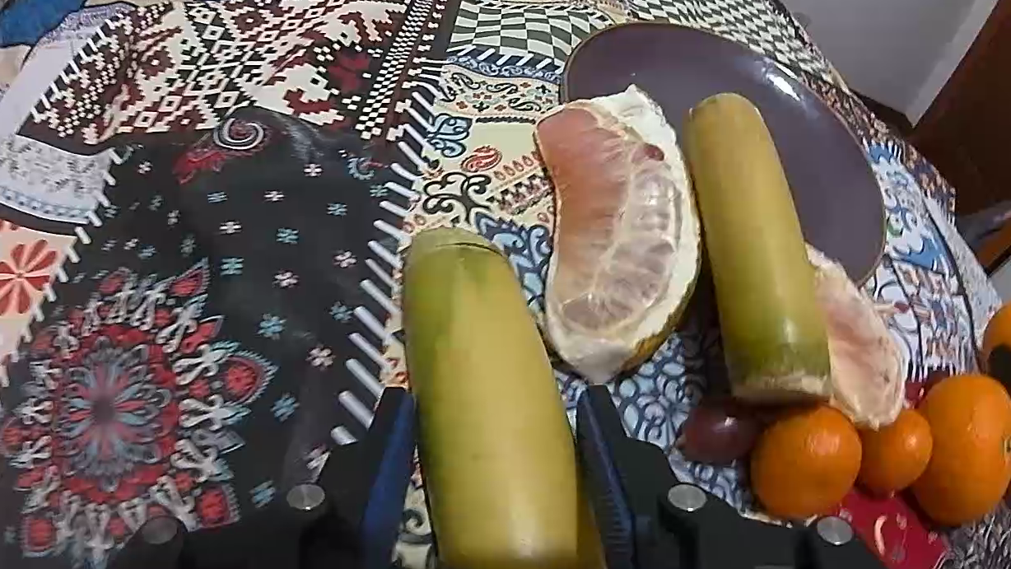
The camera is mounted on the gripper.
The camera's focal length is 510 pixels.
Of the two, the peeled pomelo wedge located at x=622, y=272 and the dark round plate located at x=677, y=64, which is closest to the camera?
peeled pomelo wedge
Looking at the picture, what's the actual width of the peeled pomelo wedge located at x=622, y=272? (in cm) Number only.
4.9
